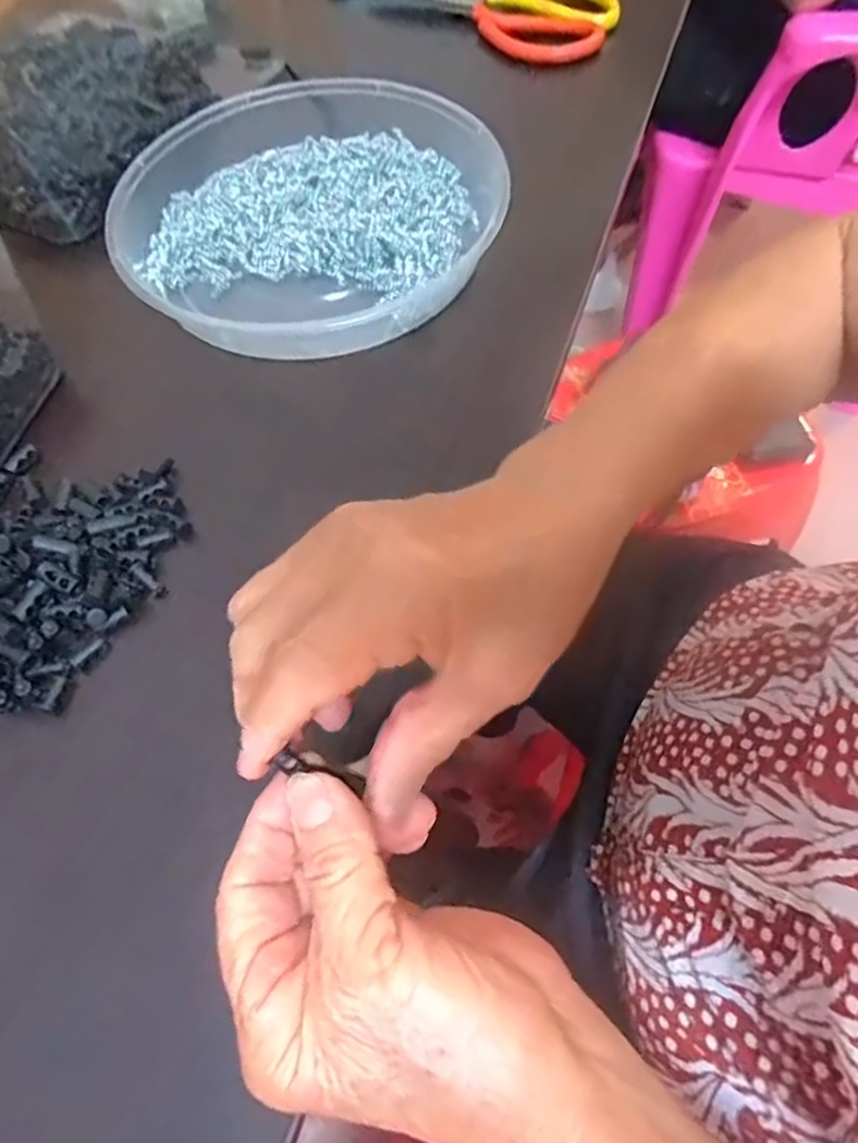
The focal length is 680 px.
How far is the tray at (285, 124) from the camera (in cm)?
42.1
